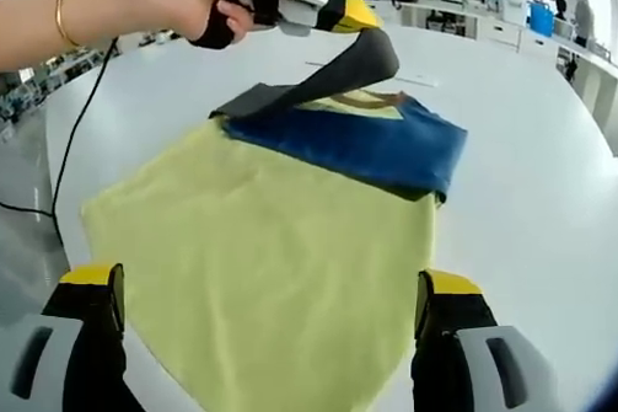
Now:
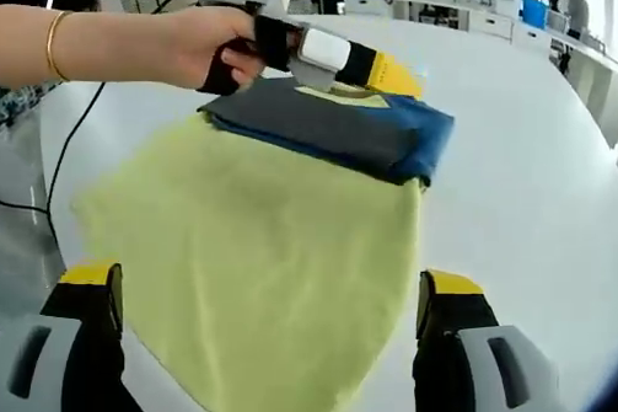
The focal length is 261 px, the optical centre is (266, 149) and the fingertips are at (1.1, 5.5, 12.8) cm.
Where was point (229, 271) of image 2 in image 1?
[243, 282]
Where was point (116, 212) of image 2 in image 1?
[125, 218]
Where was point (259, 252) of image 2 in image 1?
[274, 264]
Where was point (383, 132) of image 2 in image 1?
[398, 145]
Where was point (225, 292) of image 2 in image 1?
[239, 303]
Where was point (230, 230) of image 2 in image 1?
[244, 241]
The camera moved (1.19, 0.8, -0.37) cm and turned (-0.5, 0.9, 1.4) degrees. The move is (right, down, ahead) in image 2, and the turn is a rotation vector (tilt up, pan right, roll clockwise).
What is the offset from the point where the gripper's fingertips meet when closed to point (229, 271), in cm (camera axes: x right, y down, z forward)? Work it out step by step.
Match in image 1: (243, 282)
Lens distortion: too large to triangulate
Estimated depth ≈ 18.2 cm
Right of the camera ≈ -2.8 cm
Down from the camera ≈ 9.3 cm
Offset = (right, down, depth) - fingertips = (-2.8, 9.3, 18.2) - (1.1, 5.5, 12.8) = (-3.9, 3.8, 5.4) cm
Between the fingers? no
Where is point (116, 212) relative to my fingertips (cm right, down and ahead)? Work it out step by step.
Match in image 1: (125, 218)
Lens distortion: too large to triangulate
Estimated depth ≈ 25.4 cm
Right of the camera ≈ -17.0 cm
Down from the camera ≈ 7.1 cm
Offset = (right, down, depth) - fingertips = (-17.0, 7.1, 25.4) - (1.1, 5.5, 12.8) = (-18.1, 1.6, 12.6) cm
Between the fingers? no
